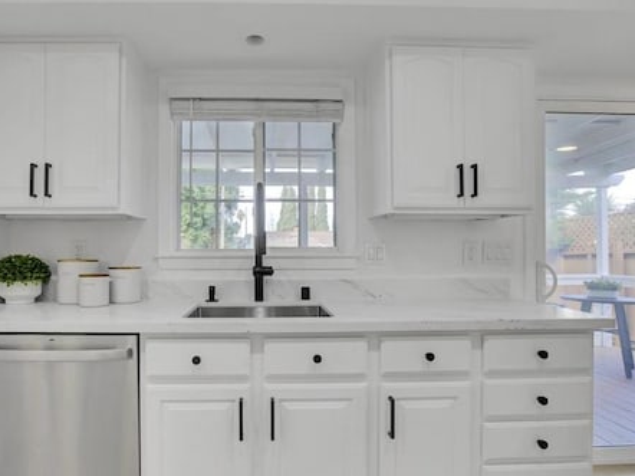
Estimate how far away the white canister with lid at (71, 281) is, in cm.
212.9
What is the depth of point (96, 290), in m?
2.029
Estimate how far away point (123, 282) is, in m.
2.141
